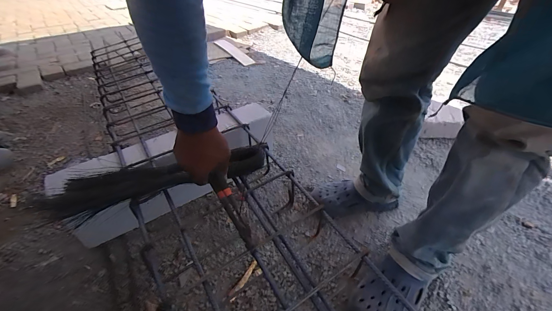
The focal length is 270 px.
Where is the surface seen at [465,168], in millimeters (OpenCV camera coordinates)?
(285, 19, 399)

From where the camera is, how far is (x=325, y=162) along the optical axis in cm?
94.0

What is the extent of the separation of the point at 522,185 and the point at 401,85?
241 mm

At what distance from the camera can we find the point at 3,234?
2.463 feet

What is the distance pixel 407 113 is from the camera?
0.538 metres

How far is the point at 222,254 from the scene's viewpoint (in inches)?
27.12

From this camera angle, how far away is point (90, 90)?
1393 millimetres

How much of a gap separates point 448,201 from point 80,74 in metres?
1.829

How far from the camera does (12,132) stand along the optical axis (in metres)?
1.165

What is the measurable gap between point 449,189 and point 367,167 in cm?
23.6

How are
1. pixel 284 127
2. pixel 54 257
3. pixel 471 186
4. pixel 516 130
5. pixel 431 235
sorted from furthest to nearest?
pixel 284 127, pixel 54 257, pixel 431 235, pixel 471 186, pixel 516 130

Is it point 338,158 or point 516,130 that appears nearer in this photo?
point 516,130

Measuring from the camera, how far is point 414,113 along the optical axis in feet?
1.744

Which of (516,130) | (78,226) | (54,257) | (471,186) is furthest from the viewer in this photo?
(54,257)

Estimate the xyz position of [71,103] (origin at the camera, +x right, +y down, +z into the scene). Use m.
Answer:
(-1.024, -0.263, 1.329)

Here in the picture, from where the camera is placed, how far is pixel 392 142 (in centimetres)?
60.9

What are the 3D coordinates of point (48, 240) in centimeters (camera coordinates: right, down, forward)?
(-61.9, 23.1, 72.2)

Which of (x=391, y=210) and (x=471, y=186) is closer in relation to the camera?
(x=471, y=186)

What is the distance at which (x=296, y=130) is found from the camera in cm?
108.9

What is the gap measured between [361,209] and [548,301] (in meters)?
0.417

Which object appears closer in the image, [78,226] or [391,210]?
[78,226]

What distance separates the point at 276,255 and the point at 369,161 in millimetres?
332

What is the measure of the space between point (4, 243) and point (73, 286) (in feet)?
0.917
